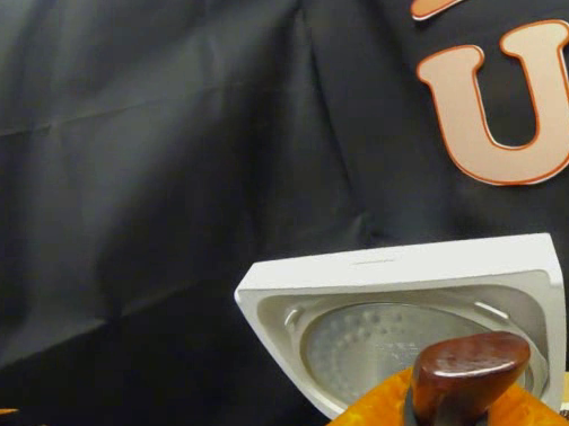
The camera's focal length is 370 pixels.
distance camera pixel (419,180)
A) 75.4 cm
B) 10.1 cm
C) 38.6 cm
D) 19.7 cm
A
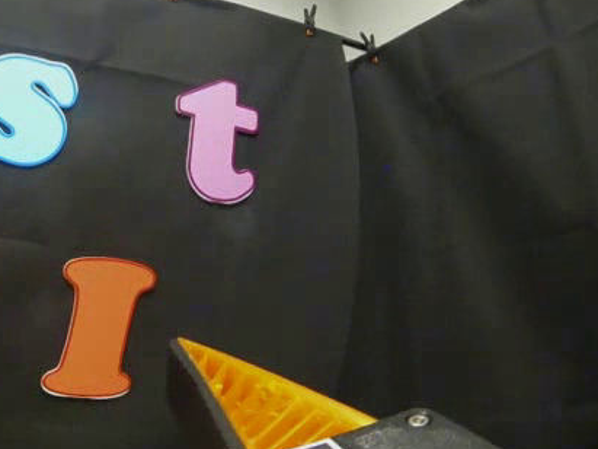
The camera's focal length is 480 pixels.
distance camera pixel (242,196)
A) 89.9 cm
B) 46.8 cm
A
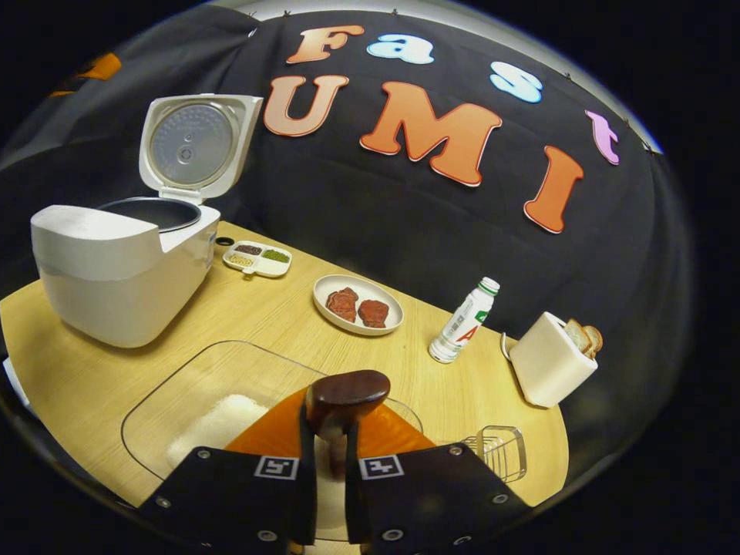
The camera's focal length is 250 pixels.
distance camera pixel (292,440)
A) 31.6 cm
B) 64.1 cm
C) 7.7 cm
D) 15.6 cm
C
